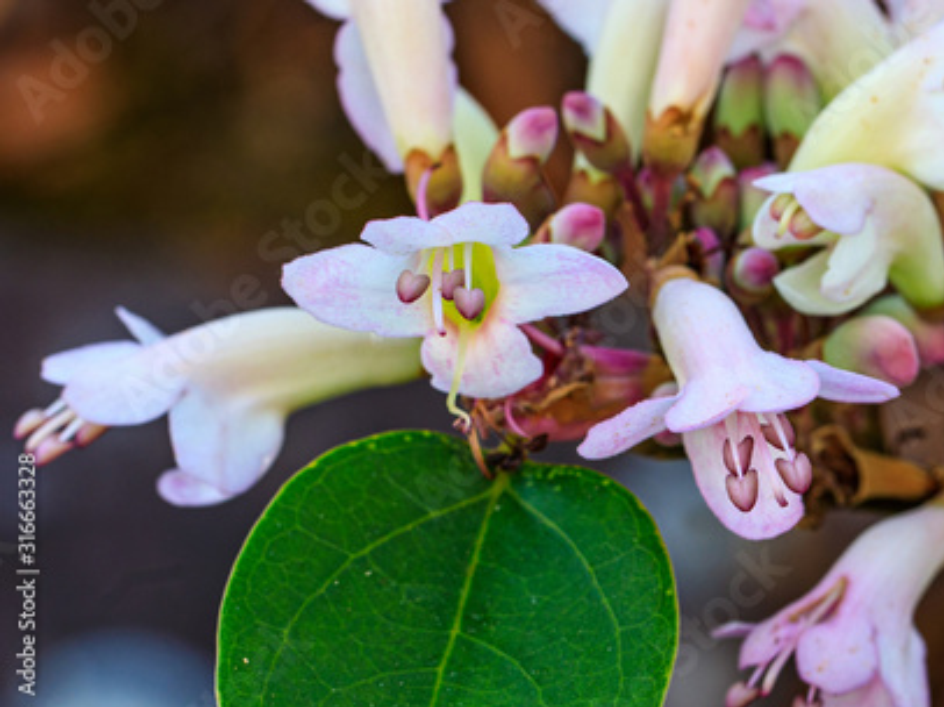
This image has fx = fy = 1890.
> Distance from camera: which is greater, the pink streaked petal at <356, 291> or the curved flower tube at <212, 391>?
The curved flower tube
> Depth to pixel <454, 594>, please.
Roughly 151 millimetres
> Find the distance between pixel <889, 194> and the camera.
Roughly 157 millimetres
> Please give distance of the curved flower tube at <212, 391> from the pink streaked petal at <356, 291>.
Roughly 28 millimetres
> how far pixel <889, 194> from pixel <859, 180>
Roughly 4 millimetres
> I'd like the distance from the camera to pixel <859, 180>.
Roughly 154 millimetres
> What is the depth value of pixel <291, 543>?
Roughly 151 millimetres
